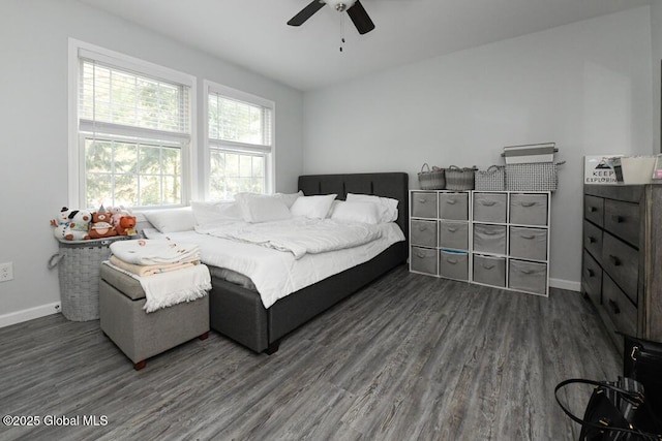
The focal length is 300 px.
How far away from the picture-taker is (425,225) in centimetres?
346

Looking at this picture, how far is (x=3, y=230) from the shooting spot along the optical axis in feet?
7.34

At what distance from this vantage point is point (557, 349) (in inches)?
75.1

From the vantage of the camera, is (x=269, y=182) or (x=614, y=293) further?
(x=269, y=182)

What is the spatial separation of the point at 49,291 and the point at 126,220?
82 centimetres

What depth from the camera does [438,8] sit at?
2611 millimetres

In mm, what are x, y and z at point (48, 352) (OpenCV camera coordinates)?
(-1785, 835, 1908)

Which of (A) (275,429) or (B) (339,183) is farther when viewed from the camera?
(B) (339,183)

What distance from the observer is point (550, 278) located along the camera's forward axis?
3.09m

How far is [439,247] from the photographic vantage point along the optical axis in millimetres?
3402

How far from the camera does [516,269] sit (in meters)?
2.93

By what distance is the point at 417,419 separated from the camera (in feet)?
4.44

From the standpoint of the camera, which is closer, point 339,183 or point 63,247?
point 63,247

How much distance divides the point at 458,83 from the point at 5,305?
15.3 ft

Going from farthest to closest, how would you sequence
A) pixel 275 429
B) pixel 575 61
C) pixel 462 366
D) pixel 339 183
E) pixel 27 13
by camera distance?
pixel 339 183, pixel 575 61, pixel 27 13, pixel 462 366, pixel 275 429

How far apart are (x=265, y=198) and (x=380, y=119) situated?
1.90 metres

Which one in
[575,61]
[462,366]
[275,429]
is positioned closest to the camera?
[275,429]

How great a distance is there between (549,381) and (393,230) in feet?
6.99

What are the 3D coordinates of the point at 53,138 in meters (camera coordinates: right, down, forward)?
(-2.23, -0.66, 2.43)

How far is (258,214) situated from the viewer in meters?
3.36

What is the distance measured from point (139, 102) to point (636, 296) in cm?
399

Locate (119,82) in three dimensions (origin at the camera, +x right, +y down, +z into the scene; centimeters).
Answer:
(-197, -129, 281)

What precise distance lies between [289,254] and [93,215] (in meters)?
1.71
